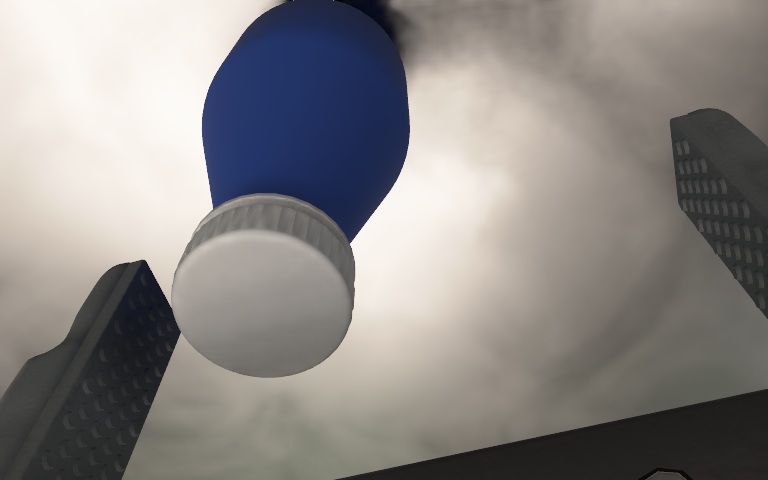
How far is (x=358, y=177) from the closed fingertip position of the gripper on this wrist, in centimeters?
2.0

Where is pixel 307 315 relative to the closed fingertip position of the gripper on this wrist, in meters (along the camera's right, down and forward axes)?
(-0.016, 0.013, -0.042)

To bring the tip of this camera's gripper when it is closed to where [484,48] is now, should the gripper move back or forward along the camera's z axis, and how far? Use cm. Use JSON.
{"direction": "forward", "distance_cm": 4.7}

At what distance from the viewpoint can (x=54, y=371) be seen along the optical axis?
0.406 ft

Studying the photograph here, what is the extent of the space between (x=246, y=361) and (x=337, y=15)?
9.7cm

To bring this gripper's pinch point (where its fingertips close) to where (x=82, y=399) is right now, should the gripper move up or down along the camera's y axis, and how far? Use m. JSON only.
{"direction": "down", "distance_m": 0.029}

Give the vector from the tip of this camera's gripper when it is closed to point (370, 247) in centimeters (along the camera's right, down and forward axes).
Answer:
(-0.9, 0.4, 7.9)

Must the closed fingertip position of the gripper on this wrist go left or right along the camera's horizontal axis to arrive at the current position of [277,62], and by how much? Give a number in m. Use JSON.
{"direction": "left", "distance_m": 0.027}

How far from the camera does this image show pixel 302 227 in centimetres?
10.8

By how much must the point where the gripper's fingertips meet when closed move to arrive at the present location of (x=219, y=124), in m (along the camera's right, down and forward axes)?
(-0.038, -0.022, -0.005)

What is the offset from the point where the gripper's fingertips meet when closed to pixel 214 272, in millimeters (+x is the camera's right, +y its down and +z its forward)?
(-30, 7, -46)

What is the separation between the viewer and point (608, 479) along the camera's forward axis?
0.059 meters

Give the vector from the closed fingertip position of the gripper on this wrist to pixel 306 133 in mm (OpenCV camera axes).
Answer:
(-19, -18, -18)

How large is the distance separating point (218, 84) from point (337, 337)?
74 mm

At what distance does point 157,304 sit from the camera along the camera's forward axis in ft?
0.512

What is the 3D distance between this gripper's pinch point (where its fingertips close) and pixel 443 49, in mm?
71

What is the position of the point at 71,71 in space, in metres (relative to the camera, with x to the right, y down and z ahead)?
(-0.088, -0.048, 0.204)

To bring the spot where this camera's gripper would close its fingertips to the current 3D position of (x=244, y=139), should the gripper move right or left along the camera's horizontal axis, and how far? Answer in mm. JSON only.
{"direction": "left", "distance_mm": 31}

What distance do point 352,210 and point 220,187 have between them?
0.025m

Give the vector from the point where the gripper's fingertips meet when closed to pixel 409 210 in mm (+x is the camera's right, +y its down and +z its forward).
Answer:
(3, -7, 73)
